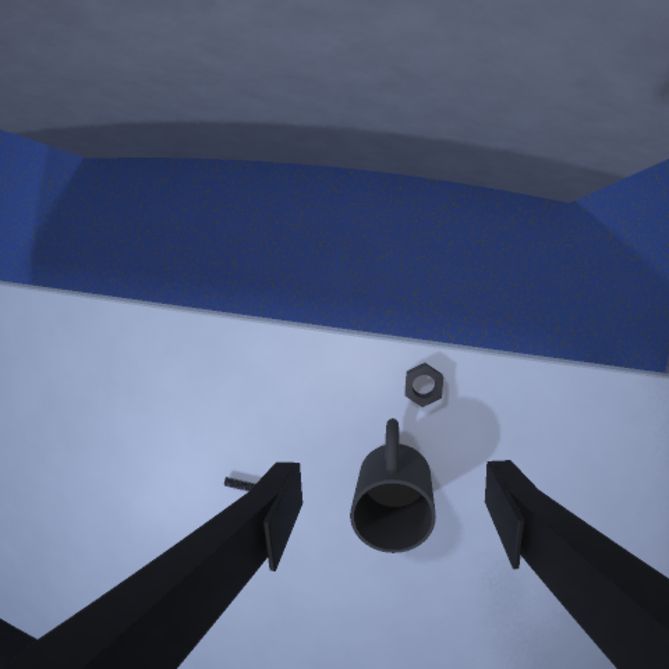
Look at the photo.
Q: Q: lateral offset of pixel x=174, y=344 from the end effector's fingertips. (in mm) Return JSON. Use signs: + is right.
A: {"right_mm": -210}
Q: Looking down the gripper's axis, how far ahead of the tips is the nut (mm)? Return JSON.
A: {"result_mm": 274}
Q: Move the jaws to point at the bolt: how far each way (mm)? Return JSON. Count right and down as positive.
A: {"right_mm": -150, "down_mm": 133}
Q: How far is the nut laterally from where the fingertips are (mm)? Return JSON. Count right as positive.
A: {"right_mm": 27}
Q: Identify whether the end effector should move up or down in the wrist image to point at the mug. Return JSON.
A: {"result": "down"}
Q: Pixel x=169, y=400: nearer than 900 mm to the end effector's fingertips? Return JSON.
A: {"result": true}
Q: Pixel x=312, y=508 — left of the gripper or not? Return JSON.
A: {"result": true}
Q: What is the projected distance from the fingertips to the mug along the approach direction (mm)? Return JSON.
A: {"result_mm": 287}
